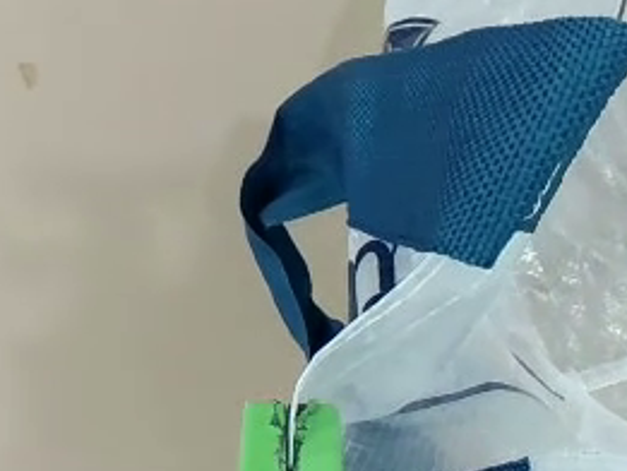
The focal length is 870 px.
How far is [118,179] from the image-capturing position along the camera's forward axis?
38.8cm

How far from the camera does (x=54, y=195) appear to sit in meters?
0.388

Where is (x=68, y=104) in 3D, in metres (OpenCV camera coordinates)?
(-0.112, -0.059, 0.385)

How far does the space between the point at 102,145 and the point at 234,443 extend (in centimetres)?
15.0

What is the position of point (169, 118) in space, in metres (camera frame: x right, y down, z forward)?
(-0.065, -0.052, 0.386)

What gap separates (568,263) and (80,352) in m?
0.225

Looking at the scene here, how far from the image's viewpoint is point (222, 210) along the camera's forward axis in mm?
389

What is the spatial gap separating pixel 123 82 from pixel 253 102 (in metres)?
0.060

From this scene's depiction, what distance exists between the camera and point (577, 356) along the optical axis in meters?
0.374

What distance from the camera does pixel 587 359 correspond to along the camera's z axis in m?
0.373

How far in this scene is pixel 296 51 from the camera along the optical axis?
38.4 centimetres

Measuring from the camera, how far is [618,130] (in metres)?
0.369

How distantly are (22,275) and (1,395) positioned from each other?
0.196 ft

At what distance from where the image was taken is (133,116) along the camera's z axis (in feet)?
1.266
